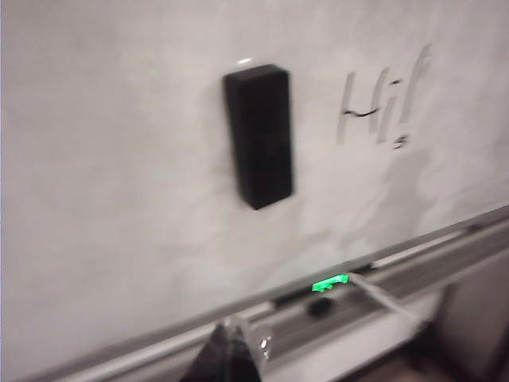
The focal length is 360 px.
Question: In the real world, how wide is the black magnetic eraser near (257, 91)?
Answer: 5.3 centimetres

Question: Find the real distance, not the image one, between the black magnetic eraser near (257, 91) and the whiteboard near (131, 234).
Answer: 16.8 centimetres

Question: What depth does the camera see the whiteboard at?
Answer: 32.7 centimetres

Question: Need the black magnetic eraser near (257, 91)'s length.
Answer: 13.3 centimetres

